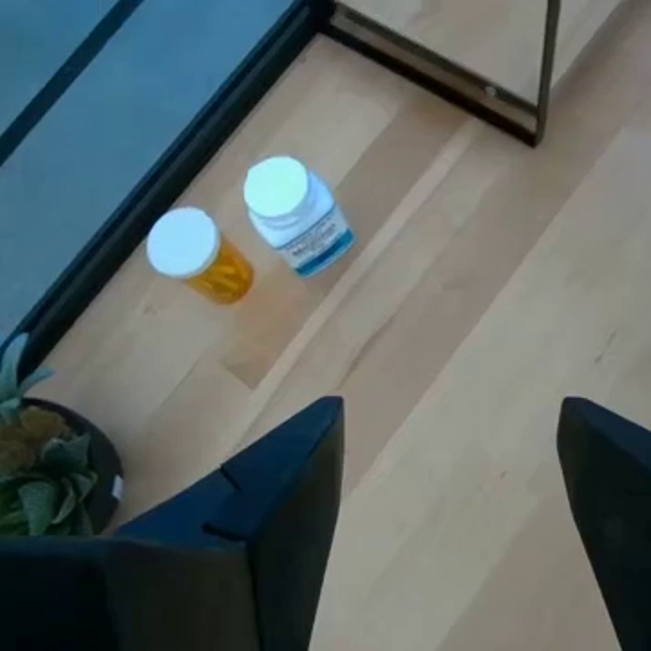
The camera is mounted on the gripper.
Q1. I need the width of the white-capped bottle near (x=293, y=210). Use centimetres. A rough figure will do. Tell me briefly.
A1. Around 5 cm, I'd say.

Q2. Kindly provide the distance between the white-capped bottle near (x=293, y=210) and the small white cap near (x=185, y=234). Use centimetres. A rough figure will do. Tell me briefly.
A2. About 7 cm apart.

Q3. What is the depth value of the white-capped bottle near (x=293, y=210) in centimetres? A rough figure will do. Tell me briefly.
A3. About 33 cm from the camera.

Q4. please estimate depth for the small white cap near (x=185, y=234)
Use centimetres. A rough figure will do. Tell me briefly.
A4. 35 cm, roughly.

